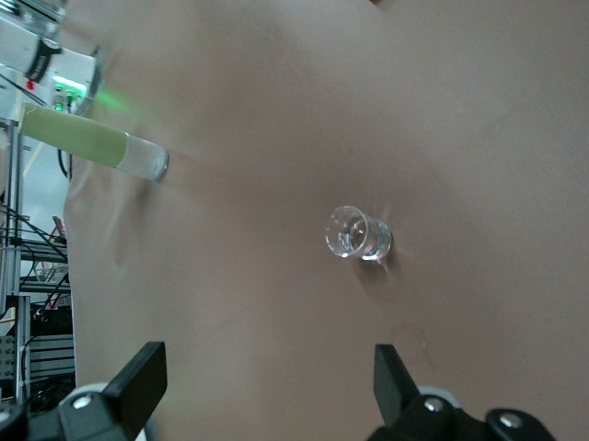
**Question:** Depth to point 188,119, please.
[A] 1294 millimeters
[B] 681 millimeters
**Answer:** B

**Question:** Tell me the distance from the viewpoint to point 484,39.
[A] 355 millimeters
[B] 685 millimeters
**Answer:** A

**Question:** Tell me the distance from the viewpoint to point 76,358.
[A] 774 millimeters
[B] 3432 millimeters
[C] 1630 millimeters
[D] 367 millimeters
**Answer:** A

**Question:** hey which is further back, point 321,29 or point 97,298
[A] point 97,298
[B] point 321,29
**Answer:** A

